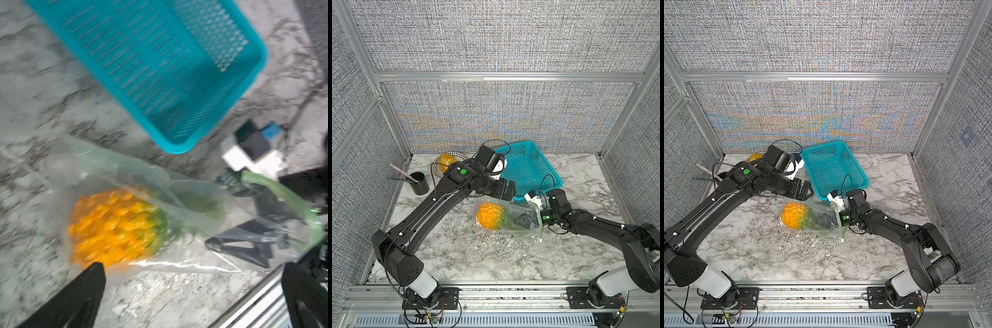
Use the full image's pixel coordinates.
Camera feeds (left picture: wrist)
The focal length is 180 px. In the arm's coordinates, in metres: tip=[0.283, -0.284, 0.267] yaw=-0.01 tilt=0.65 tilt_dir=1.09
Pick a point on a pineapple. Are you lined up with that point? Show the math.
Pineapple: pixel (115, 226)
Where the gripper would land, going straight down: (150, 219)
Error right in the picture ≈ -0.044 m
Error up in the picture ≈ -0.006 m
Picture right, in the arm's axes = (cos(yaw), sin(yaw)) = (cos(-0.01), sin(-0.01)) = (1.000, -0.010)
Picture up, in the arm's axes = (-sin(yaw), cos(yaw)) = (0.010, 1.000)
Move = error right × picture right + error up × picture up = -0.044 × (1.000, -0.010) + (-0.006) × (0.010, 1.000) = (-0.044, -0.006) m
Goal = tip + move = (0.283, -0.284) + (-0.044, -0.006) = (0.239, -0.290) m
Distance to move = √((-0.044)² + (-0.006)²) = 0.044 m
Lined up (within 0.02 m)? 0.044 ≥ 0.02, so no
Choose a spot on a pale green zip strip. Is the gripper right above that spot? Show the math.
Pale green zip strip: pixel (288, 195)
Where the gripper would land, going straight down: (150, 219)
Error right in the picture ≈ 0.124 m
Error up in the picture ≈ 0.031 m
Picture right, in the arm's axes = (cos(yaw), sin(yaw)) = (cos(-0.01), sin(-0.01)) = (1.000, -0.010)
Picture up, in the arm's axes = (-sin(yaw), cos(yaw)) = (0.010, 1.000)
Move = error right × picture right + error up × picture up = 0.124 × (1.000, -0.010) + 0.031 × (0.010, 1.000) = (0.124, 0.030) m
Goal = tip + move = (0.283, -0.284) + (0.124, 0.030) = (0.407, -0.254) m
Distance to move = √(0.124² + 0.030²) = 0.128 m
Lined up (within 0.02 m)? 0.128 ≥ 0.02, so no
